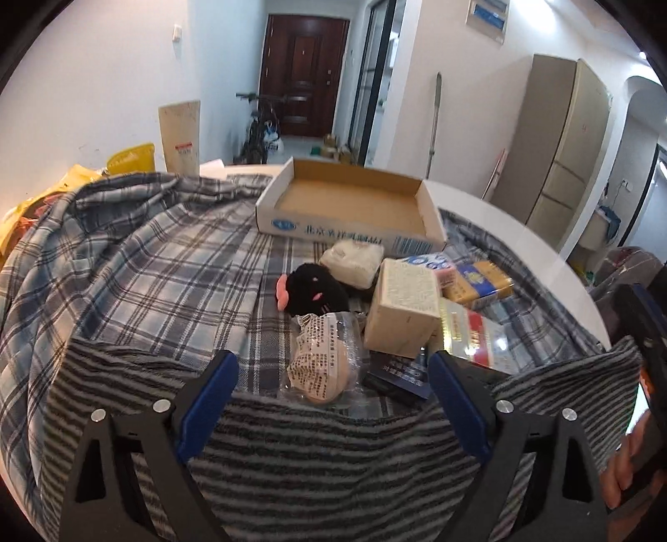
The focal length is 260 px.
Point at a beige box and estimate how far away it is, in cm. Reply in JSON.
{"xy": [404, 317], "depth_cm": 15.9}
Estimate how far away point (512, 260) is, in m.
0.316
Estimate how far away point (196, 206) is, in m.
0.340
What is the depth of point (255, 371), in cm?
18.3
